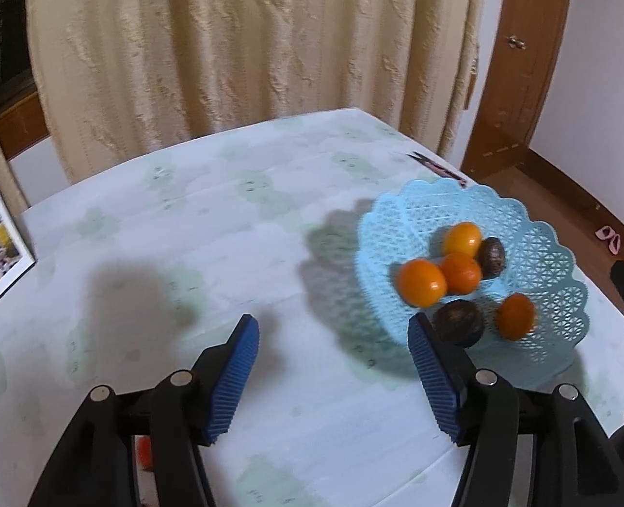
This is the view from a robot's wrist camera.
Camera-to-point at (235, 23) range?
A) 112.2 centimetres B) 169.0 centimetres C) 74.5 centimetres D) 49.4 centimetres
D
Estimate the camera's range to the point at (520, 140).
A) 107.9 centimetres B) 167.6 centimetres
B
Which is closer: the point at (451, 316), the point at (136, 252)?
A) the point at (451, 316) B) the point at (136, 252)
A
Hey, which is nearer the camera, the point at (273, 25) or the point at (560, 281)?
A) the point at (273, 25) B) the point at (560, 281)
B
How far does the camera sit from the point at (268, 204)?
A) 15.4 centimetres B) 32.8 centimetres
B
